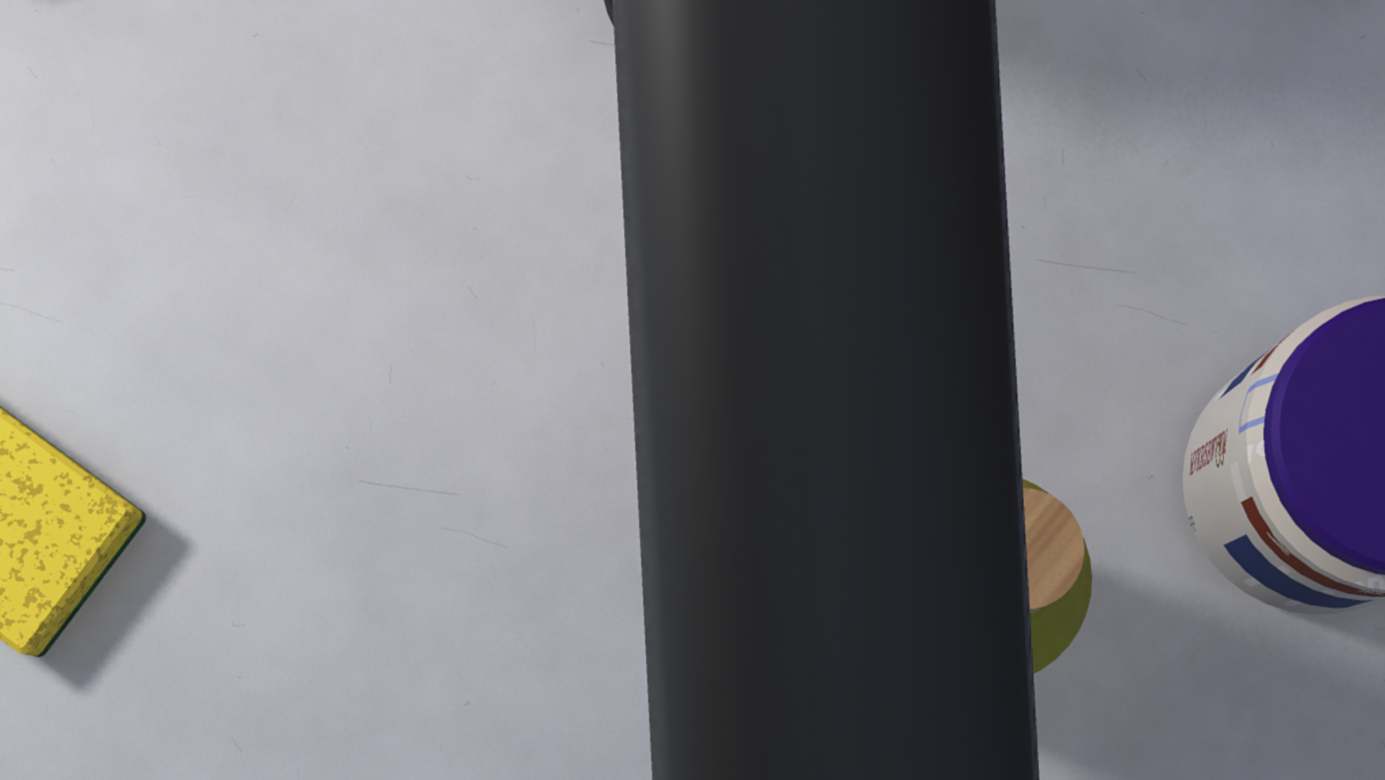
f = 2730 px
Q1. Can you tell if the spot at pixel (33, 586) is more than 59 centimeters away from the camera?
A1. Yep

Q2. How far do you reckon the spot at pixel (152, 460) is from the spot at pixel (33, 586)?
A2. 6.0 centimeters

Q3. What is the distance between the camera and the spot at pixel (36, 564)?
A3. 88.1 centimeters

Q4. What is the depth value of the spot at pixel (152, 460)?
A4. 91.1 centimeters

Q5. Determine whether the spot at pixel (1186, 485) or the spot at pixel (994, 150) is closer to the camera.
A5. The spot at pixel (994, 150)

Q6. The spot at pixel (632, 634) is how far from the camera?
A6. 90.2 centimeters

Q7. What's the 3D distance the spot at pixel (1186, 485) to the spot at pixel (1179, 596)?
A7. 3.8 centimeters

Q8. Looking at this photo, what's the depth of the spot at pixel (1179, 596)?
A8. 90.3 centimeters

